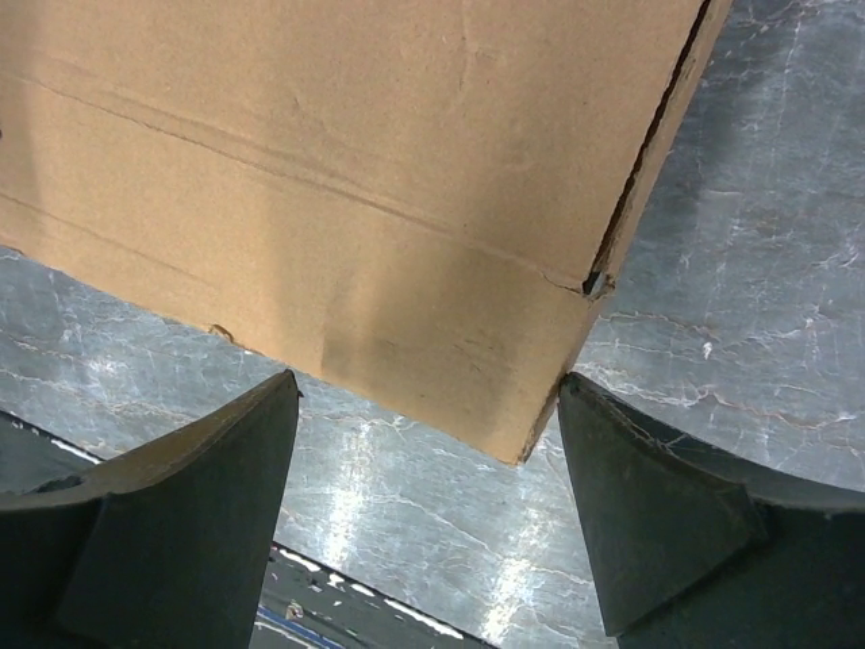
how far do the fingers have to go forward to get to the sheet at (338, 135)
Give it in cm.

4.6

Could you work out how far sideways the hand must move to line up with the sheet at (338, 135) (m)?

left by 0.023

